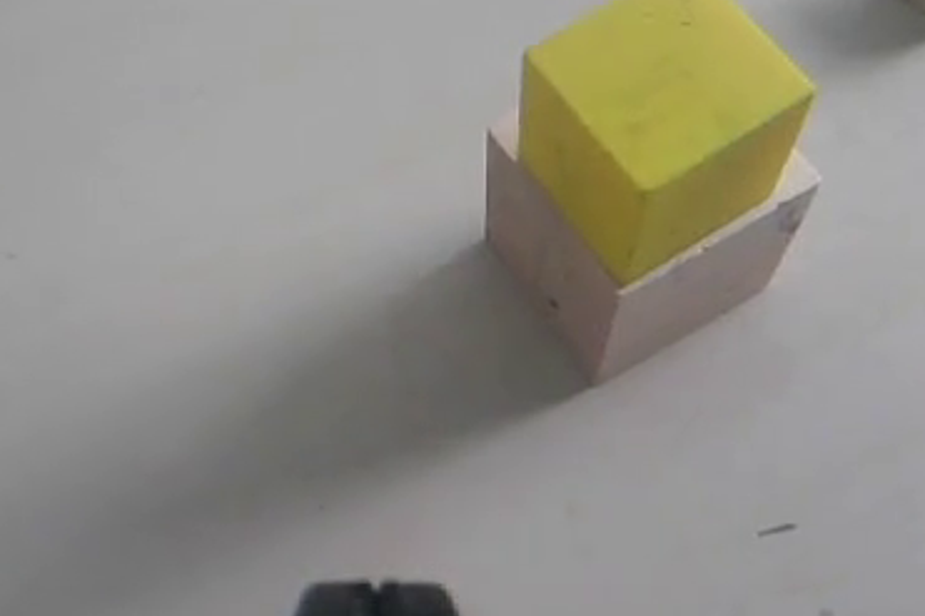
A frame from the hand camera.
The range from the camera to the yellow cube at <664, 105> is 0.351 meters.
Measured across, the yellow cube at <664, 105> comes to 0.081 meters.
